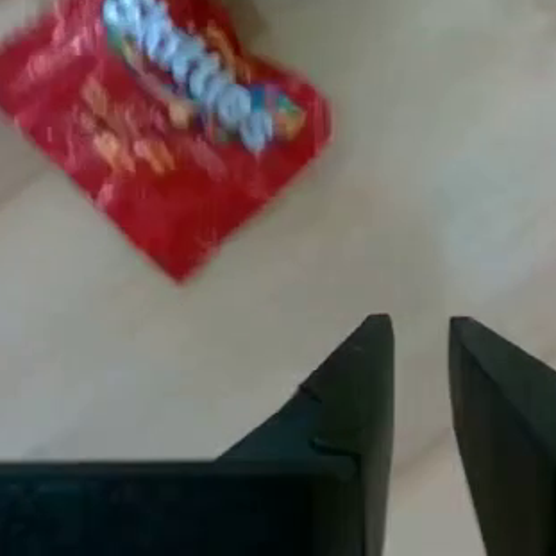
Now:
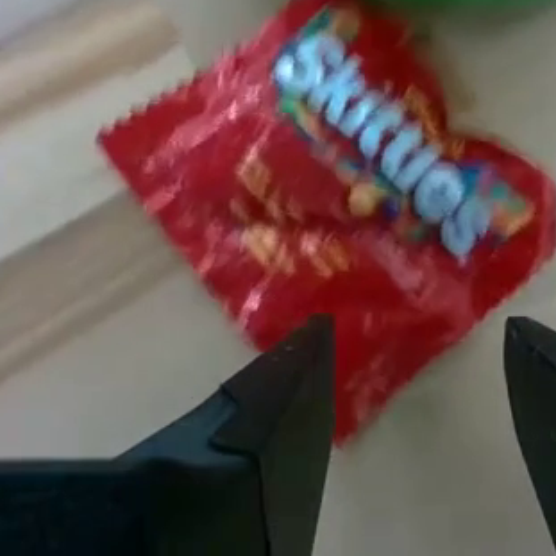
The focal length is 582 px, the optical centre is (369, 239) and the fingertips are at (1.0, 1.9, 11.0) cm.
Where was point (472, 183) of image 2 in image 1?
[259, 98]
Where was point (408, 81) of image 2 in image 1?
[206, 19]
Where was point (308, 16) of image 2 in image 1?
out of view
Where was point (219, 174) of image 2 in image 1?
[68, 96]
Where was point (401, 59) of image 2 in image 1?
[200, 1]
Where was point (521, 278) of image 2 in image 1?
[301, 164]
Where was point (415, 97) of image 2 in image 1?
[214, 31]
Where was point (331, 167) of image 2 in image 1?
[153, 90]
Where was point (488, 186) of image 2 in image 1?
[271, 100]
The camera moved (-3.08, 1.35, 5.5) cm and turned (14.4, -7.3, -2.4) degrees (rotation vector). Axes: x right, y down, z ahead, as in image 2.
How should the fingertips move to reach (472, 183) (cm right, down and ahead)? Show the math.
In image 1: (259, 98)
Lens distortion: small
Without the rotation = (259, 98) rotated by (-14.4, 7.3, 2.4) degrees = (339, 245)
Shift in x = 339 - 472 = -133 px
Pixels from centre = 339 - 369 = -30 px
Depth = (focal length × move right - pixels from centre × move ahead) / shift = (582 × (-3.08) - (-30) × 5.5) / (-133) = (-1792.56 - (-165)) / (-133) = -1627.56 / (-133) = 12.2 cm
Right of the camera = (x - centre x) × depth / focal length = (472 - 369) × 12.2 / 582 = 2.2 cm
Down from the camera = (y - centre y) × depth / focal length = (183 - 239) × 12.2 / 582 = -1.2 cm
Offset = (right, down, depth) - fingertips = (2.2, -1.2, 12.2) - (1.0, 1.9, 11.0) = (1.2, -3.1, 1.2) cm
Between the fingers? no
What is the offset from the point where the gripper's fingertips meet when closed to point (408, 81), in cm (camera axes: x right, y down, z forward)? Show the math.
In image 1: (206, 19)
Lens distortion: small
Without the rotation = (206, 19) rotated by (-14.4, 7.3, 2.4) degrees = (297, 174)
Shift in x = 297 - 408 = -111 px
Pixels from centre = 297 - 369 = -72 px
Depth = (focal length × move right - pixels from centre × move ahead) / shift = (582 × (-3.08) - (-72) × 5.5) / (-111) = (-1792.56 - (-396)) / (-111) = -1396.56 / (-111) = 12.6 cm
Right of the camera = (x - centre x) × depth / focal length = (408 - 369) × 12.6 / 582 = 0.8 cm
Down from the camera = (y - centre y) × depth / focal length = (81 - 239) × 12.6 / 582 = -3.4 cm
Offset = (right, down, depth) - fingertips = (0.8, -3.4, 12.6) - (1.0, 1.9, 11.0) = (-0.2, -5.3, 1.6) cm
Between the fingers? no
